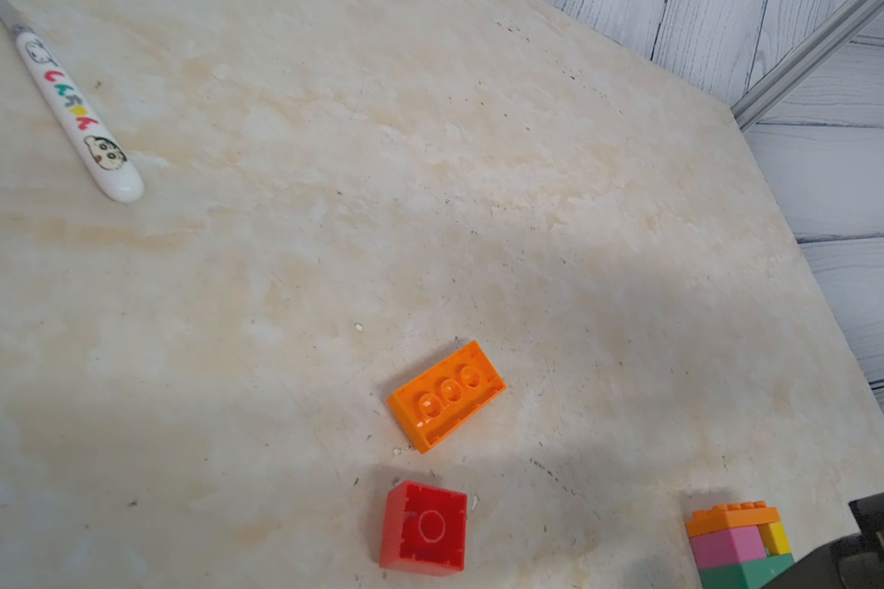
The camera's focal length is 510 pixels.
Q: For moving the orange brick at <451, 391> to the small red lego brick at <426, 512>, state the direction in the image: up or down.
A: down
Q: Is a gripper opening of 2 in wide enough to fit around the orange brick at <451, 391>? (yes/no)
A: Yes.
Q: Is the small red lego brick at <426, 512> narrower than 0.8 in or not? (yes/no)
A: No.
